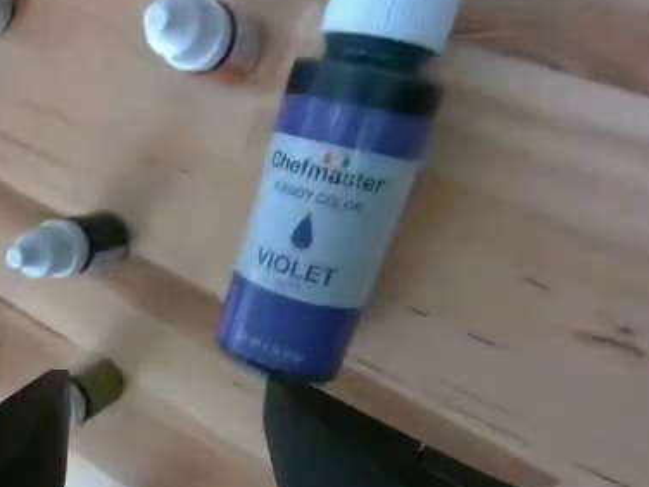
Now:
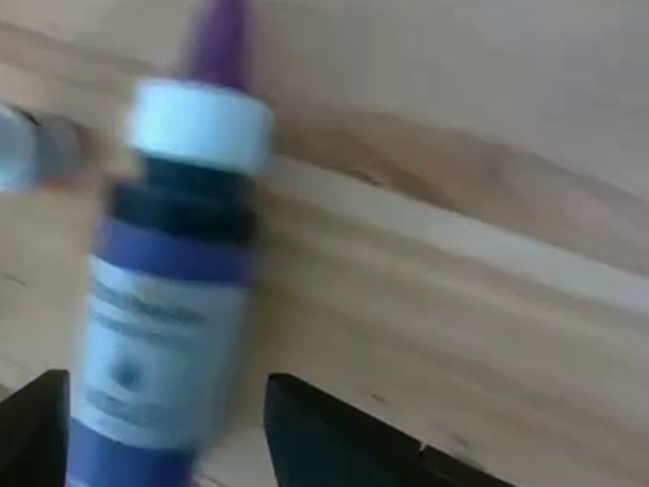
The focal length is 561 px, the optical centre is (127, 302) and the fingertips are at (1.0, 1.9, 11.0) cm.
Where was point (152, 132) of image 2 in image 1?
[351, 9]
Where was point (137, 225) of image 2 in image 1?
[326, 99]
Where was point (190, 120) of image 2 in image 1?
out of view
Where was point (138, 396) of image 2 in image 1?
[311, 257]
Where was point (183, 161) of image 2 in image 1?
[379, 36]
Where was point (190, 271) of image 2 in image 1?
[372, 141]
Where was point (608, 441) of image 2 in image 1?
out of view
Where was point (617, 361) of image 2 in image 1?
out of view
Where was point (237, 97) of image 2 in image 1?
out of view
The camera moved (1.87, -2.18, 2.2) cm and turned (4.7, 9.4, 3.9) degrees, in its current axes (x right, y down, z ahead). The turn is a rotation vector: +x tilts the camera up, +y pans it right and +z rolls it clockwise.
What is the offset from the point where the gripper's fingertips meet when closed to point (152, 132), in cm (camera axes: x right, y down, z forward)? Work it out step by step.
In image 1: (351, 9)
Lens distortion: small
With the camera's turn undone = (351, 9) rotated by (-4.7, -9.4, -3.9) degrees = (227, 67)
Parallax in x = 227 − 152 = 75 px
Pixels from centre = 227 − 127 = 100 px
Depth = (focal length × move right − pixels from centre × move ahead) / parallax = (561 × 1.87 − 100 × 2.2) / 75 = (1049.07 − 220) / 75 = 829.07 / 75 = 11.1 cm
Right of the camera = (x − centre x) × depth / focal length = (152 − 127) × 11.1 / 561 = 0.5 cm
Down from the camera = (y − centre y) × depth / focal length = (132 − 302) × 11.1 / 561 = -3.4 cm
Offset = (right, down, depth) − fingertips = (0.5, -3.4, 11.1) − (1.0, 1.9, 11.0) = (-0.5, -5.3, 0.1) cm
Is that point where the fingertips would close? no
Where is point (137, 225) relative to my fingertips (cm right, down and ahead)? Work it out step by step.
In image 1: (326, 99)
Lens distortion: small
With the camera's turn undone = (326, 99) rotated by (-4.7, -9.4, -3.9) degrees = (212, 148)
Parallax in y = 148 − 225 = -77 px
Pixels from centre = 148 − 302 = -154 px
Depth = (focal length × move down − pixels from centre × move ahead) / parallax = (561 × (-2.18) − (-154) × 2.2) / (-77) = (-1222.98 − (-338.8)) / (-77) = -884.18 / (-77) = 11.5 cm
Right of the camera = (x − centre x) × depth / focal length = (137 − 127) × 11.5 / 561 = 0.2 cm
Down from the camera = (y − centre y) × depth / focal length = (225 − 302) × 11.5 / 561 = -1.6 cm
Offset = (right, down, depth) − fingertips = (0.2, -1.6, 11.5) − (1.0, 1.9, 11.0) = (-0.8, -3.5, 0.5) cm
Is that point where the fingertips would close? no
